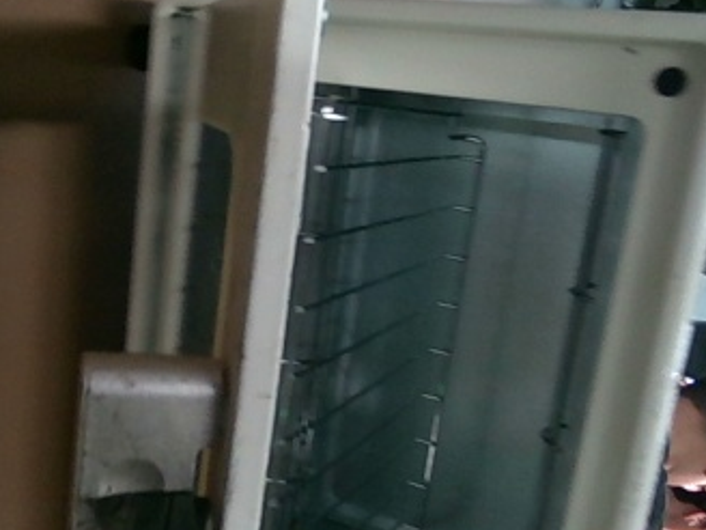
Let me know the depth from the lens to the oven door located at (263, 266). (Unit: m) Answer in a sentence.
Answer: The oven door located at (263, 266) has a depth from the camera of 0.167m.
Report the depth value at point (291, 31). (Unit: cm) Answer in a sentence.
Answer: The depth of point (291, 31) is 16.0cm.
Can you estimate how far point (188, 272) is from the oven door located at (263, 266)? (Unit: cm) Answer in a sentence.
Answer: The actual distance between the oven door located at (263, 266) and point (188, 272) is close to 13.3cm.
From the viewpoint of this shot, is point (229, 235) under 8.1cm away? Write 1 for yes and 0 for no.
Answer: 0
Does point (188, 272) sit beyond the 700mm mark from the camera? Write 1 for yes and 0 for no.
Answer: 0
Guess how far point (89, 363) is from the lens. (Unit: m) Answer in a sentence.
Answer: The depth of point (89, 363) is 0.176m.
